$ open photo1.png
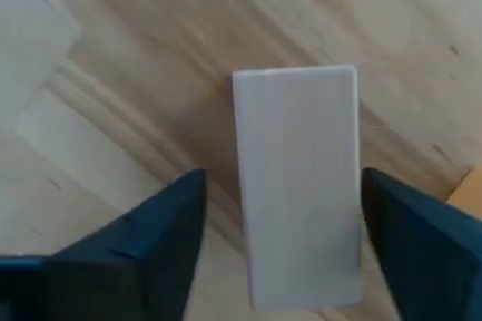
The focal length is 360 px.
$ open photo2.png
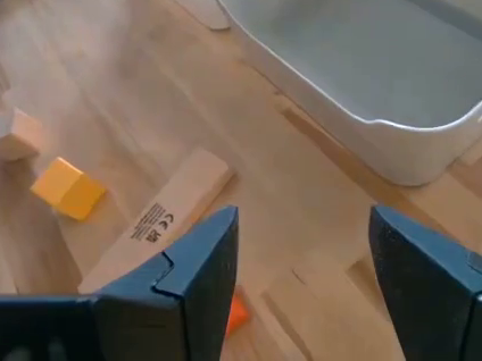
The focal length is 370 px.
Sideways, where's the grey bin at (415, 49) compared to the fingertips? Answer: 9.6 cm to the right
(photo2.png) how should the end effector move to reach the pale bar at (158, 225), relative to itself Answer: 8.6 cm to the left / 7.0 cm down / 11.5 cm forward
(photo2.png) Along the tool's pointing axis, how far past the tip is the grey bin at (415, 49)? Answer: around 19.1 cm
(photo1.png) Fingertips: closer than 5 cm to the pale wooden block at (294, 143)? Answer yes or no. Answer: yes
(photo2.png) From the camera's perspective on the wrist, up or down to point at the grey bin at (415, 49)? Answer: up
